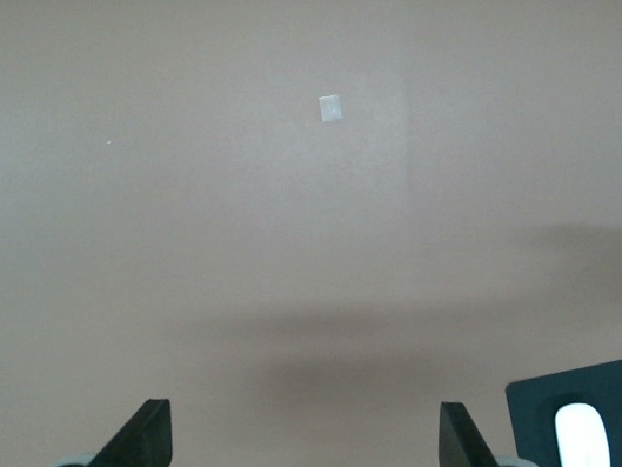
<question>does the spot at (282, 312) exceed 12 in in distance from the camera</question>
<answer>yes</answer>
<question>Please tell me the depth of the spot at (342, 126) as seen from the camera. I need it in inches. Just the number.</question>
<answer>21.9</answer>
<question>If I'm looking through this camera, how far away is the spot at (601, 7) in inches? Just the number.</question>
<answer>20.6</answer>
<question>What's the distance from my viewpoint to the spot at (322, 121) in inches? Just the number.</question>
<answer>22.0</answer>
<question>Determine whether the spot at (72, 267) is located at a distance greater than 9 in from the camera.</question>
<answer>yes</answer>
